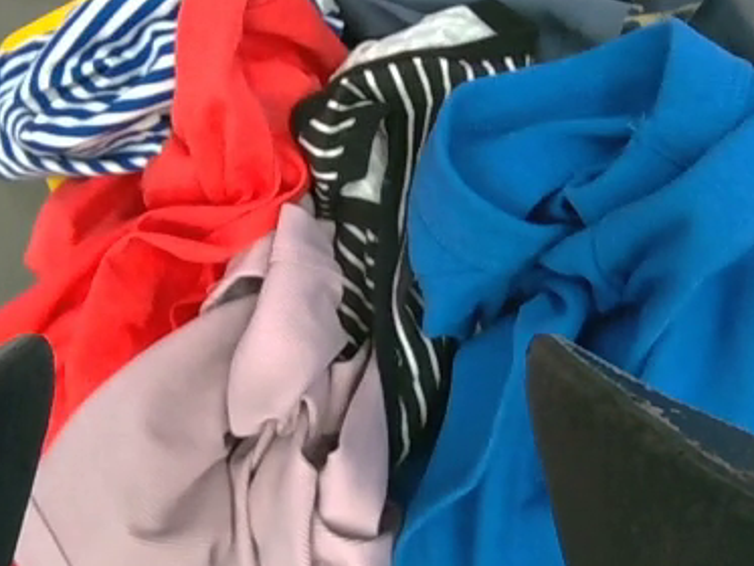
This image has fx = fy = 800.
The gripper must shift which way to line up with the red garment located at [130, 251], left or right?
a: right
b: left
b: left
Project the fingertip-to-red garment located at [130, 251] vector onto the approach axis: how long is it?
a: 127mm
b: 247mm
a: 127mm
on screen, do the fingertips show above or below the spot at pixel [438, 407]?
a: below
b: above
b: above
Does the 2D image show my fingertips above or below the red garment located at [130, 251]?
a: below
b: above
a: below
